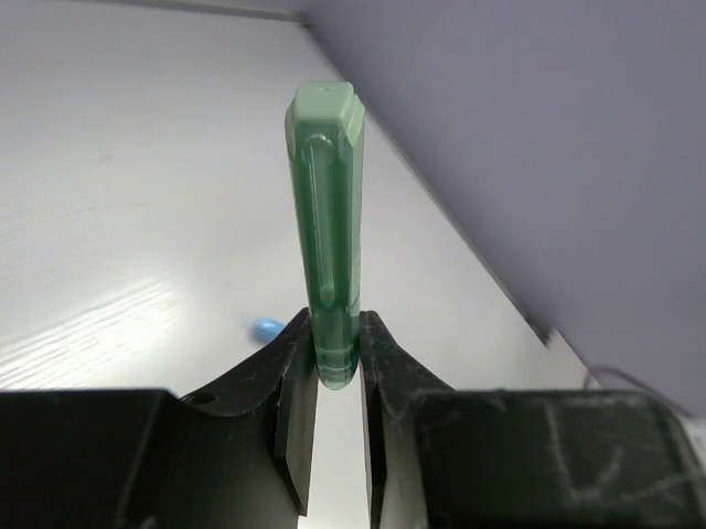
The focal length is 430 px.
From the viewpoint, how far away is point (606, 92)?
604mm

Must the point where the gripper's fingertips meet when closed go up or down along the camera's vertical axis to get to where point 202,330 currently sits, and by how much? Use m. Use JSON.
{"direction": "down", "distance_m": 0.033}

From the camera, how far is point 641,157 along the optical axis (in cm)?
61.1

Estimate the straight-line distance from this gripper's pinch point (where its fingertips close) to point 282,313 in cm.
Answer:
28.0

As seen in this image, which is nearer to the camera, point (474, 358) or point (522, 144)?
point (474, 358)

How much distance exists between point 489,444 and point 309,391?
0.054 metres

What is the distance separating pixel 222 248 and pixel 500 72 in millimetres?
519

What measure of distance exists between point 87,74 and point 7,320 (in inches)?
10.44

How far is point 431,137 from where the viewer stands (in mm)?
759

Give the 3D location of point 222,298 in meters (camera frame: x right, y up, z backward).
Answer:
(-0.120, -0.025, -0.387)

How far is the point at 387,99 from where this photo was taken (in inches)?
30.60

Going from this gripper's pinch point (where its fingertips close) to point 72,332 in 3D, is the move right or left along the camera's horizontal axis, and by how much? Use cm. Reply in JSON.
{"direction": "left", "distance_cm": 19.2}

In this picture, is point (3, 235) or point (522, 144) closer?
point (3, 235)

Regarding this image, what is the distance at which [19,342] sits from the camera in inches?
10.88

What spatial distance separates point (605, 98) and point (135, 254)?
0.637 meters

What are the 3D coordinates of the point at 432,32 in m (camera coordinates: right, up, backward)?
(0.124, 0.386, -0.694)

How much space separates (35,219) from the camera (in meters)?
0.320

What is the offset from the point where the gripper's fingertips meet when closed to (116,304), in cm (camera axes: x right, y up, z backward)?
(-17.7, -1.0, -17.7)

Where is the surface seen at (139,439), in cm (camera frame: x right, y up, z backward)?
(-1.6, -1.3, -3.2)

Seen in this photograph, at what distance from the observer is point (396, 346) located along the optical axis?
4.15 inches

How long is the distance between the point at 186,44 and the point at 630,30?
576mm

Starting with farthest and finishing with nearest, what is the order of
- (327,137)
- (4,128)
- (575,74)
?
(575,74), (4,128), (327,137)

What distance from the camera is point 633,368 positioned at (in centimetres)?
72.5

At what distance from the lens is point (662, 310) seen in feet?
2.195

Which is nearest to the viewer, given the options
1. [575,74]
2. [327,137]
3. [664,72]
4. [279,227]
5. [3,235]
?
[327,137]

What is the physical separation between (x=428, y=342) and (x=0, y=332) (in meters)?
0.416

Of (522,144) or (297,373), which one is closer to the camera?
(297,373)
